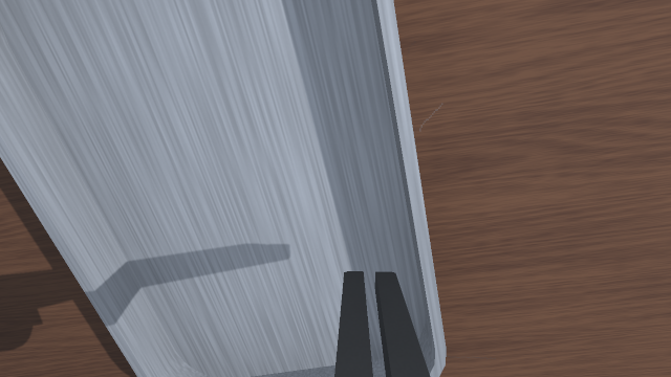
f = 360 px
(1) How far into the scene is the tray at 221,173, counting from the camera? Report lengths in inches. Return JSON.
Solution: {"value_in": 5.9}
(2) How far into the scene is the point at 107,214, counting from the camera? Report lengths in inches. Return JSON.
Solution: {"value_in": 6.3}
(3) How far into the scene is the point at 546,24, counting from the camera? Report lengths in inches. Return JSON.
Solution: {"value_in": 5.0}
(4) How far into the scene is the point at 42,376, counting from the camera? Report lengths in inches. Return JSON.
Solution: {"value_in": 8.2}
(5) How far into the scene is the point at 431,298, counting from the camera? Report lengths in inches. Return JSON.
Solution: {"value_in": 5.7}
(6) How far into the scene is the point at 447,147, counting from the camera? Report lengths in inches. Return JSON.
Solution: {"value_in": 5.7}
